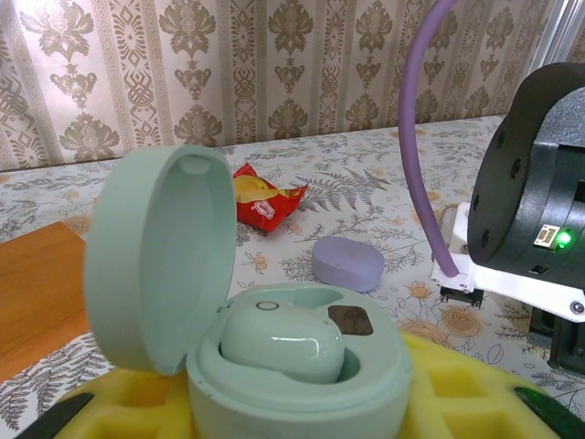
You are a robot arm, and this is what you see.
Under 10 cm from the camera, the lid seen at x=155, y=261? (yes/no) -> Yes.
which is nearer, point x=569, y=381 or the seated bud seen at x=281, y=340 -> The seated bud seen at x=281, y=340.
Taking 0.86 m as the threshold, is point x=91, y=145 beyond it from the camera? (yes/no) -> No.
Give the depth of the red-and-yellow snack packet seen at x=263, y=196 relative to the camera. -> About 35.3 cm.
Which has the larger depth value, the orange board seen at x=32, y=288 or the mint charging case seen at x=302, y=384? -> The orange board.
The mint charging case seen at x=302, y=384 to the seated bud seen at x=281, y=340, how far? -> About 0.8 cm.
